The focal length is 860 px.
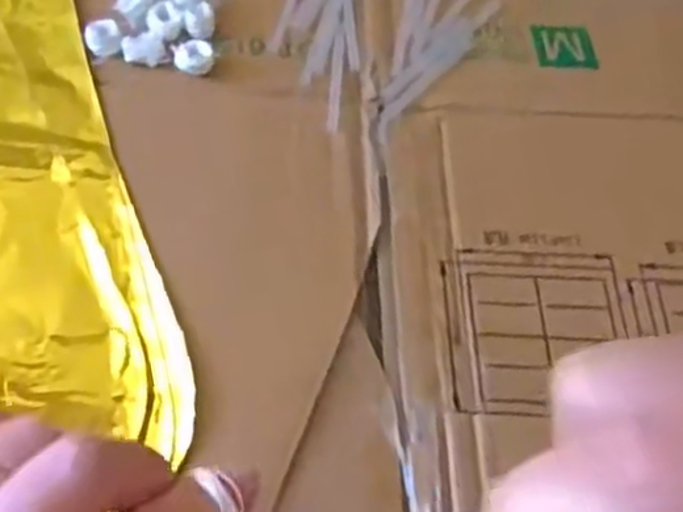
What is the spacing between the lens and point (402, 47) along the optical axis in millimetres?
487

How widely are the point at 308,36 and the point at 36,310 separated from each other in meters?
0.217

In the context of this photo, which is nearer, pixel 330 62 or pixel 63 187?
pixel 63 187

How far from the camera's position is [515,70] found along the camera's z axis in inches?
19.45

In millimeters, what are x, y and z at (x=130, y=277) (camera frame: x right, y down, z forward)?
(-98, 10, 389)

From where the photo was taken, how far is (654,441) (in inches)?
5.65

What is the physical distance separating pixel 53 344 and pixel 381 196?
0.577ft

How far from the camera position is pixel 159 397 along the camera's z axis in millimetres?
363

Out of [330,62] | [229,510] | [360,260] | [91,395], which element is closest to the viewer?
[229,510]

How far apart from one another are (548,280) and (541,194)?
4.7cm

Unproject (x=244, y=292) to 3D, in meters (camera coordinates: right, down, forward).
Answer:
(-0.046, 0.017, 0.402)

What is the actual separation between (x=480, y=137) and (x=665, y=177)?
0.092 m

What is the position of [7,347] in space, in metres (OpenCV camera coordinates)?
(-0.150, 0.041, 0.371)

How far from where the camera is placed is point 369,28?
49.2 centimetres

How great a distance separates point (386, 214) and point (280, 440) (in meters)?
0.128

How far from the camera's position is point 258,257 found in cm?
41.3

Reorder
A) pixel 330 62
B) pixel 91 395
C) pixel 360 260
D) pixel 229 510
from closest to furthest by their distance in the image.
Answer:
pixel 229 510 < pixel 91 395 < pixel 360 260 < pixel 330 62

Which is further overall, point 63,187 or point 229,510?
point 63,187

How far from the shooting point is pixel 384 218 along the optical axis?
0.433 m

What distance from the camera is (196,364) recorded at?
37.7cm

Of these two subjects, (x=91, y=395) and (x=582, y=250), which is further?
(x=582, y=250)

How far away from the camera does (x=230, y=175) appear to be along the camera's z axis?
0.432 m

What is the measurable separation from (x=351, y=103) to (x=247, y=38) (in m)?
0.071
